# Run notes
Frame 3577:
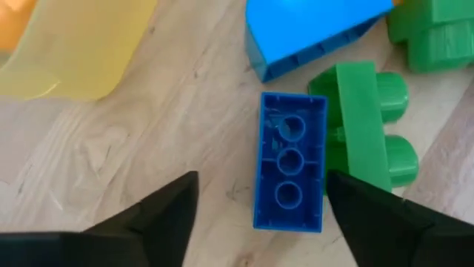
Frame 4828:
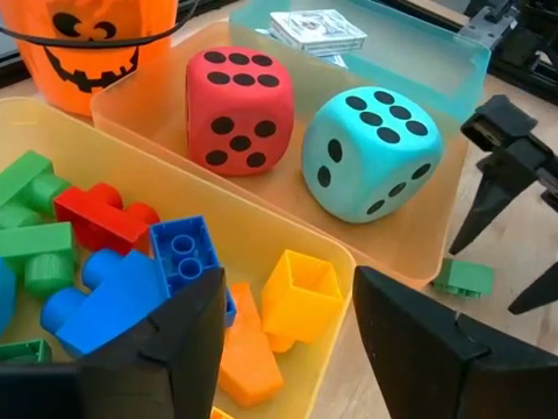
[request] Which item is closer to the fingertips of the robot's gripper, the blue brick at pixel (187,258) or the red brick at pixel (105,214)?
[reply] The blue brick
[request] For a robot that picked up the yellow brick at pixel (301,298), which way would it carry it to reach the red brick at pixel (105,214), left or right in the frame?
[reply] Left
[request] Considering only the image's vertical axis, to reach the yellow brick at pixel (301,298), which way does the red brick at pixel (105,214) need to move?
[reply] Down
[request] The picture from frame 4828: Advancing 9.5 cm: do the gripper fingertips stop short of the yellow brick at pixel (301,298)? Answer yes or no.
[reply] No
